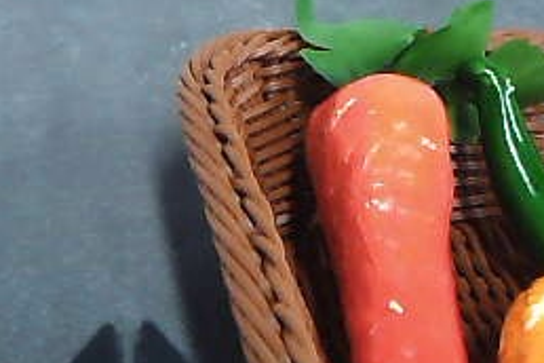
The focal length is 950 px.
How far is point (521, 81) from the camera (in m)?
0.297
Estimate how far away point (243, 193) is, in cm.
23.3
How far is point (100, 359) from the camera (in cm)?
11.4
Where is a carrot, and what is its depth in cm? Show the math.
Pixel: (378, 155)
Opposite edges: (350, 349), (463, 336)
Span in pixels = √((463 - 350)² + (349 - 336)²) = 114 px
Real span ≈ 2.8 cm
Depth = focal length · real span / span in pixels = 950 · 2.8 / 114 = 23.3 cm
